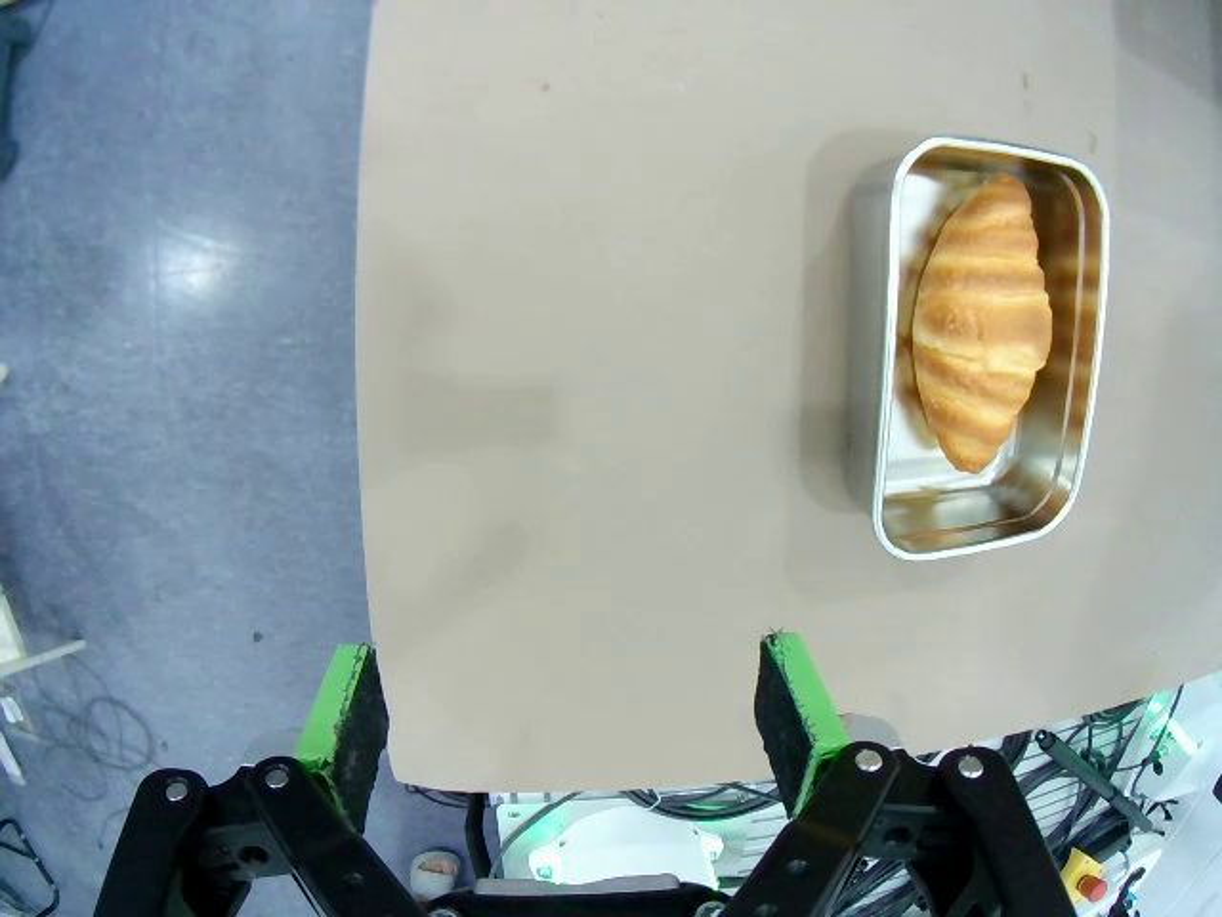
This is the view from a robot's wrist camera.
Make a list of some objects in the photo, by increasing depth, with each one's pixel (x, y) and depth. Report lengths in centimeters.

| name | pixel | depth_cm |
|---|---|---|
| golden brown croissant | [982, 314] | 26.2 |
| silver metal tray | [919, 507] | 34.0 |

